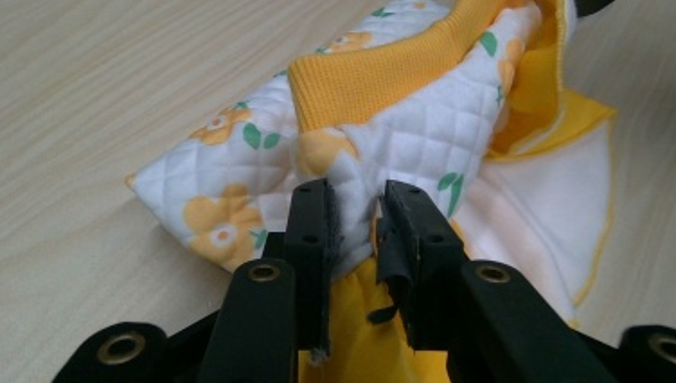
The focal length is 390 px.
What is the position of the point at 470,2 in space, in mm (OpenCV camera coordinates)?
(42, -61, 127)

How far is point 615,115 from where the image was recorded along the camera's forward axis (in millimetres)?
248

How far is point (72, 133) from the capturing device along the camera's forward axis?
0.176m

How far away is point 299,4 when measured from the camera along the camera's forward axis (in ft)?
0.827

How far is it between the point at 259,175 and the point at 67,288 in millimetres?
87

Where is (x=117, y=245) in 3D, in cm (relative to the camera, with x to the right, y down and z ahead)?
(-9.0, 2.2, 15.5)

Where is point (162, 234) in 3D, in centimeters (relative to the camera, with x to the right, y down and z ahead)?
(-7.4, 1.8, 16.0)

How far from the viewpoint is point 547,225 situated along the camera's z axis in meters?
0.195

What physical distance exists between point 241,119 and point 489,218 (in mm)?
124

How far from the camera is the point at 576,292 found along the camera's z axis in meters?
0.179

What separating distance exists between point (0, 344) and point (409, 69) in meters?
0.163

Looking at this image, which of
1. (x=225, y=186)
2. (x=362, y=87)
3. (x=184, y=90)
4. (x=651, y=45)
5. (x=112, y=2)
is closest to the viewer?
(x=362, y=87)

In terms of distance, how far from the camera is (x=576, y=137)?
0.754 feet

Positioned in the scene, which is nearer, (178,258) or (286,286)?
(286,286)

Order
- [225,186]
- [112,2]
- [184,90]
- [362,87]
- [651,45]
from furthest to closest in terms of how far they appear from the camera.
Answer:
[651,45] > [112,2] > [184,90] > [225,186] > [362,87]

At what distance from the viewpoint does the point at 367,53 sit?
0.100m

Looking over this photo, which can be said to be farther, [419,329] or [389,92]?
[389,92]

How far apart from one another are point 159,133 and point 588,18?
0.317 meters

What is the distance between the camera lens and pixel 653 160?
0.232 metres

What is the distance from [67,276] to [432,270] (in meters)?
0.142

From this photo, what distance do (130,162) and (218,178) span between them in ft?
0.214

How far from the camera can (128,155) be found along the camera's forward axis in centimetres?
17.6

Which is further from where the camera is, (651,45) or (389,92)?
(651,45)
